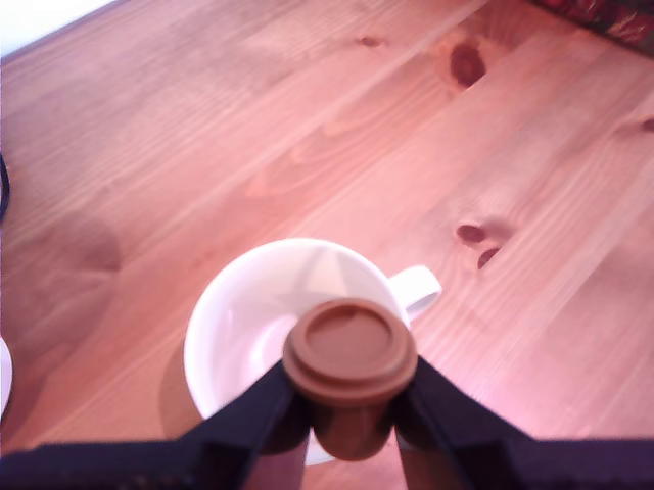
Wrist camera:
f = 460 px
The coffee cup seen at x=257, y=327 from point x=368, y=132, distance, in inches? It's about 6.0 in.
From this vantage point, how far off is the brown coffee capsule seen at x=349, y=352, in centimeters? About 10.0 cm from the camera.
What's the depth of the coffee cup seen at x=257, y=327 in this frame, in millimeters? I'd say 227 mm.
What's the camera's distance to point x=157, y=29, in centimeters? Roughly 33.1 cm.
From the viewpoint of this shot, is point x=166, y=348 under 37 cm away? yes
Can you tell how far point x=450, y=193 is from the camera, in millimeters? Around 287 mm.
